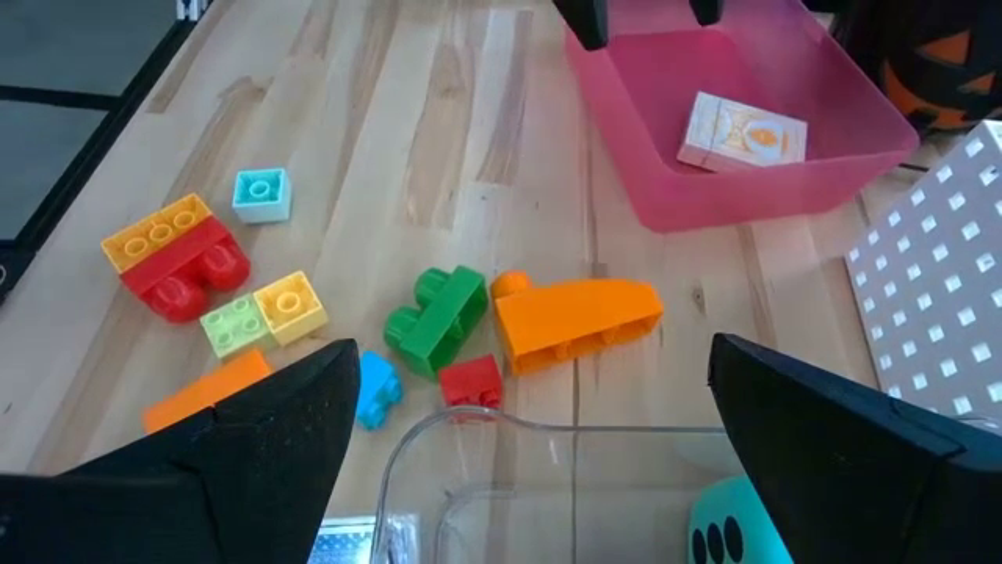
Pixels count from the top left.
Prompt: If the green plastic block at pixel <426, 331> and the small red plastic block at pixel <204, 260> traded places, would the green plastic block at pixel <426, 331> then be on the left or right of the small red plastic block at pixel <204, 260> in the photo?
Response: left

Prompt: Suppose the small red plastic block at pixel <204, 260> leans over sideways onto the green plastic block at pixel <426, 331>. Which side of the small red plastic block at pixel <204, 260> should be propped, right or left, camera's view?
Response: right

